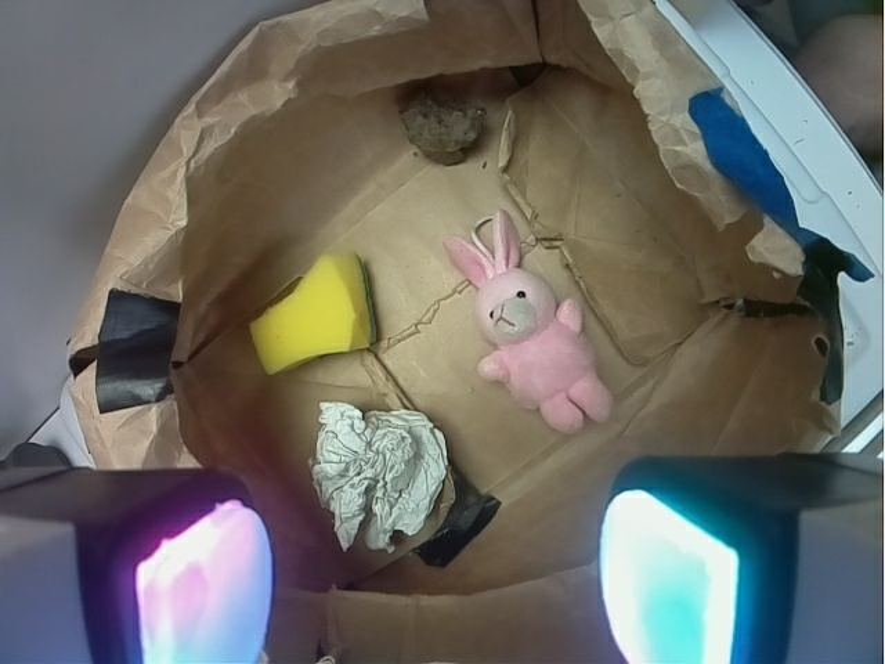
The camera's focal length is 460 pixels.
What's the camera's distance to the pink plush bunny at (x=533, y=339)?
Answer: 0.204 m
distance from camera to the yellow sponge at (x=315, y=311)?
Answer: 0.208 m
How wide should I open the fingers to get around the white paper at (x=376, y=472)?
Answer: 0.060 m
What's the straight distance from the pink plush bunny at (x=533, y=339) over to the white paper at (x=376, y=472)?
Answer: 0.091 m
